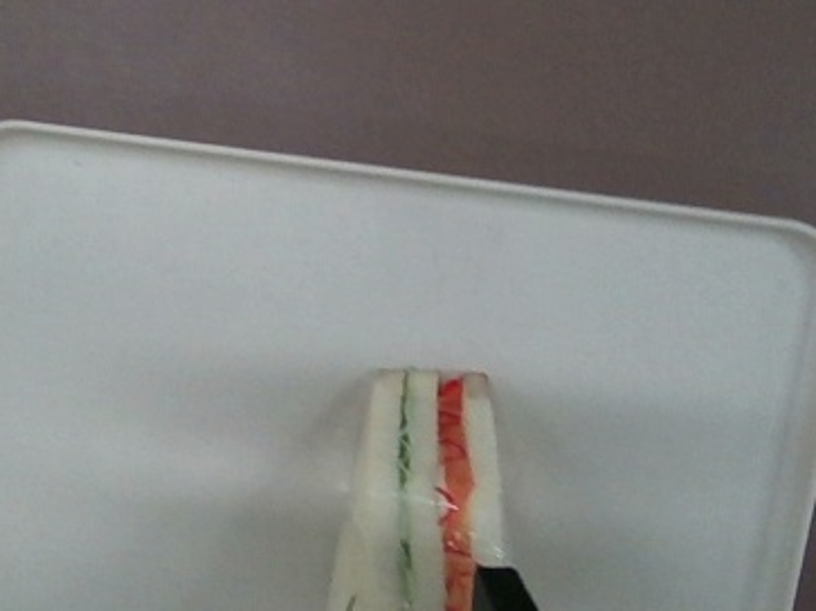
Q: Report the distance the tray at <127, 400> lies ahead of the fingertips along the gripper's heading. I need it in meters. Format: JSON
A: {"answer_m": 0.207}
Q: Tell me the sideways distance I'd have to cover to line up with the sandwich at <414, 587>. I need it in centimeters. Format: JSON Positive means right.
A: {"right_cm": 5.8}
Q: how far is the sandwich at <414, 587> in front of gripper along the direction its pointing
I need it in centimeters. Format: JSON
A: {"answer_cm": 13.6}
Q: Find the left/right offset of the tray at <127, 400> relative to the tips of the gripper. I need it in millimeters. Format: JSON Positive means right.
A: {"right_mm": -55}
